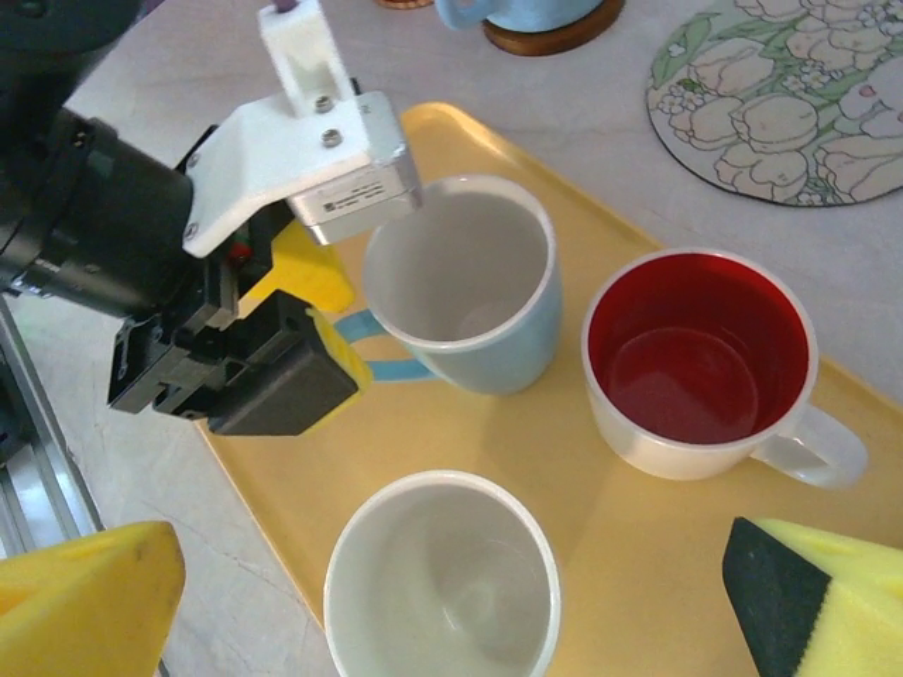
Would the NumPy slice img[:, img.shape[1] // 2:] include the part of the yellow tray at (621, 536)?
yes
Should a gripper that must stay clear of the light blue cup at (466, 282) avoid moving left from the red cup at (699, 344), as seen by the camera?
yes
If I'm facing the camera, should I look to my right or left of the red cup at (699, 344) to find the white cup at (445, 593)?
right
